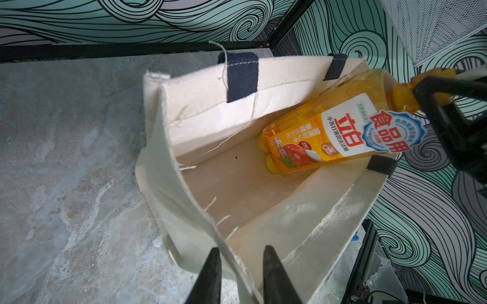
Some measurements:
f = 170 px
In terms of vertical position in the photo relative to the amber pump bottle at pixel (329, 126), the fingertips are further down.
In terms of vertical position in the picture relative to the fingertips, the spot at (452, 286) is further down.
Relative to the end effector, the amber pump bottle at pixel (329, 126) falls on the right.
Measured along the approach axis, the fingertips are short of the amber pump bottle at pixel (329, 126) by 0.152 m.
